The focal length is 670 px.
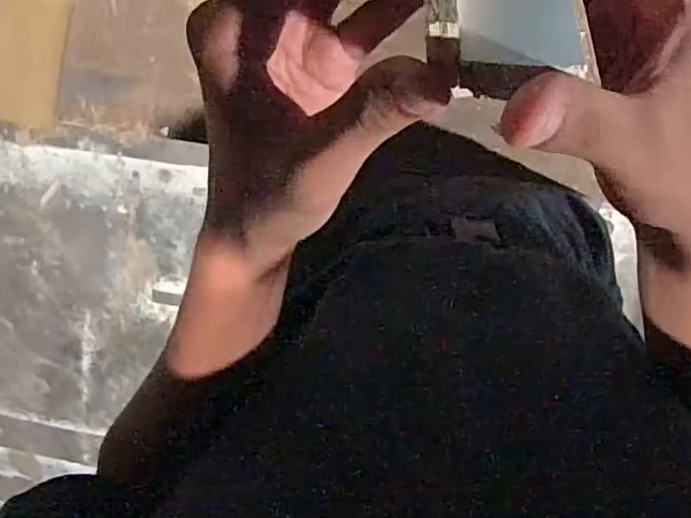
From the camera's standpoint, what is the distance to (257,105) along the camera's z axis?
22.4 cm

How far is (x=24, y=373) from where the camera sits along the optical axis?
4.832ft

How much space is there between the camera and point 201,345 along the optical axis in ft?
1.00

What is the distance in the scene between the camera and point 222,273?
0.864ft
